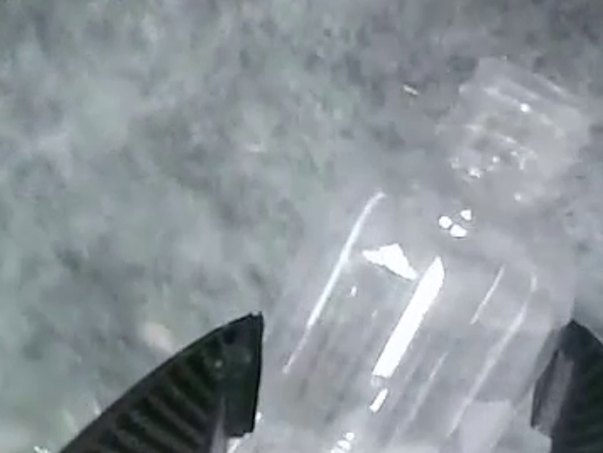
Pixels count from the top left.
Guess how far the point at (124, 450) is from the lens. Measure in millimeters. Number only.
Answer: 98
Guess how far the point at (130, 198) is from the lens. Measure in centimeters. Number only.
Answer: 15.8
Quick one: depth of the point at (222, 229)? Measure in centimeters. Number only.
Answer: 16.0
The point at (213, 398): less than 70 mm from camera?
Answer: no
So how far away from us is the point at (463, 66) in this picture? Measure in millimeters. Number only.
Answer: 145
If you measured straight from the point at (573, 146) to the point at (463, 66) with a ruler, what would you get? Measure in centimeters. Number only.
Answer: 2.8
